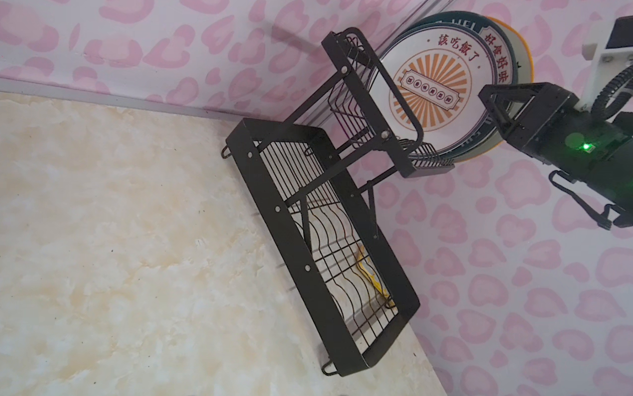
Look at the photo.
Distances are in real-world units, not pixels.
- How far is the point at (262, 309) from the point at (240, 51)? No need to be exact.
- 39 centimetres.
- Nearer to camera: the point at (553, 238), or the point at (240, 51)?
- The point at (240, 51).
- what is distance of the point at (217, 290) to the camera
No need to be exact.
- 42 centimetres.
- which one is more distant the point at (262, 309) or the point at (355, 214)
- The point at (355, 214).
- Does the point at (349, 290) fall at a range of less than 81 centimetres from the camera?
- Yes.
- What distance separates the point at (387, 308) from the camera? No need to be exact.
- 71 centimetres.
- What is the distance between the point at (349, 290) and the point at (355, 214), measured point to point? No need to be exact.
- 16 centimetres.
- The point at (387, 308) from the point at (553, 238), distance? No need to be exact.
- 33 centimetres.
